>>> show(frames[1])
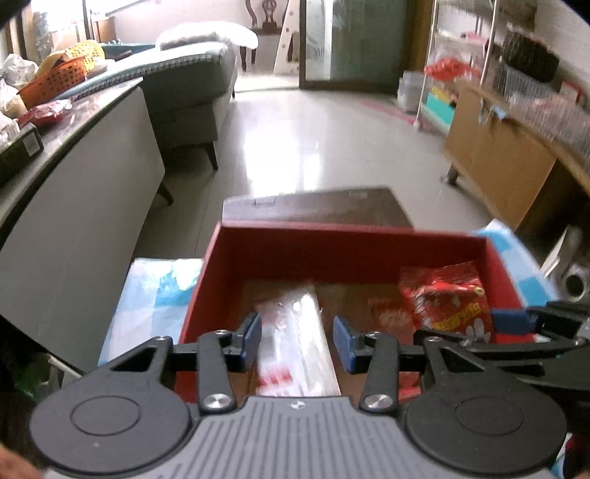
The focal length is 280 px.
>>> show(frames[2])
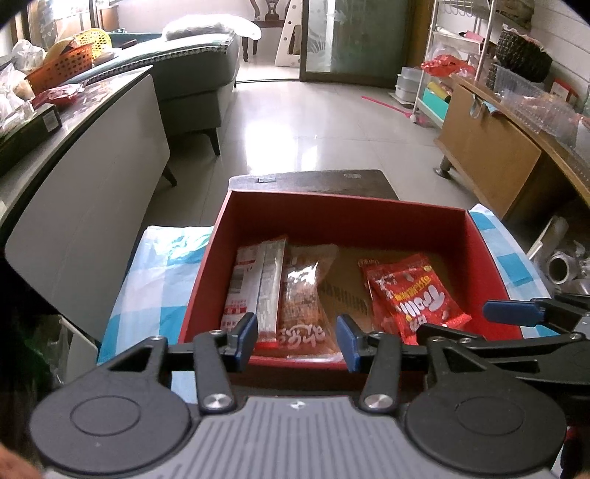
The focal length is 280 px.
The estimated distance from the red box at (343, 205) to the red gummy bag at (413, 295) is 0.121 m.
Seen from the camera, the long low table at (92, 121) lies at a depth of 0.329 m.
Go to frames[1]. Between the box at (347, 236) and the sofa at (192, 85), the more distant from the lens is the sofa.
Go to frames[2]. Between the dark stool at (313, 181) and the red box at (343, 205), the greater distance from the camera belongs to the dark stool.
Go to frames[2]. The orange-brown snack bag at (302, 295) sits 0.252 m from the camera.
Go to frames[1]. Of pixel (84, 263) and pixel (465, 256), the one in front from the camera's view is pixel (465, 256).
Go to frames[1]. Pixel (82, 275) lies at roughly 0.335 m from the camera.
